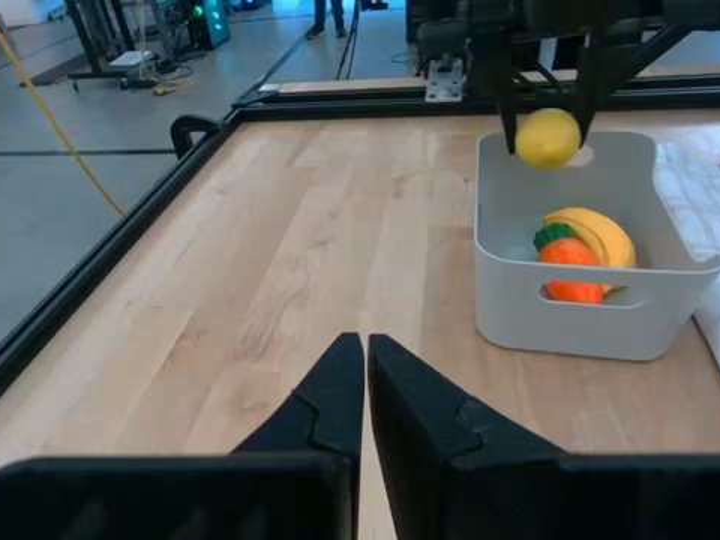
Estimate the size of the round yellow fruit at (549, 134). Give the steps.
Actual size ≈ 4.4 cm
Edge pixels: (549, 108), (549, 167)
Size in the image = 167 - 108 = 59 px
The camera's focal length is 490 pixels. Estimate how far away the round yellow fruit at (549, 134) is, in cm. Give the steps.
Distance from the camera = focal length × actual size / size in the image = 490 × 4.4 / 59 = 36.5 cm
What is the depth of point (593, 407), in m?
0.301
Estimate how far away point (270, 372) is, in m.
0.357
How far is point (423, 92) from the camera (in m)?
0.734
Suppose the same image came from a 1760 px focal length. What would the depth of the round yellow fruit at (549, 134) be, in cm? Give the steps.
Distance from the camera = focal length × actual size / size in the image = 1760 × 4.4 / 59 = 131.3 cm
